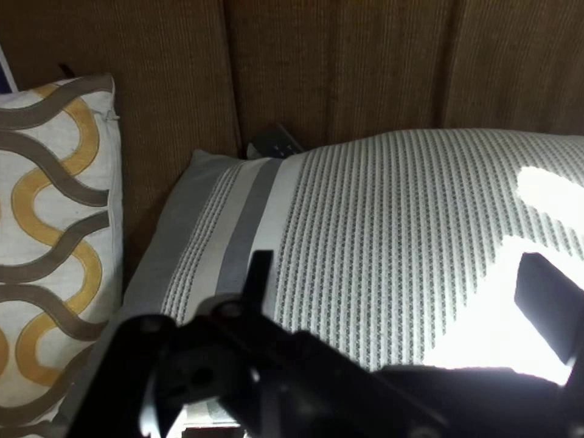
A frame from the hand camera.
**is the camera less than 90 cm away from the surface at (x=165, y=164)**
Yes

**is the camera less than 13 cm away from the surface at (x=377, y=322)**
No

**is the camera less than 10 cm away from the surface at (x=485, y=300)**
No

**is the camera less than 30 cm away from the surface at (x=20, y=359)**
No

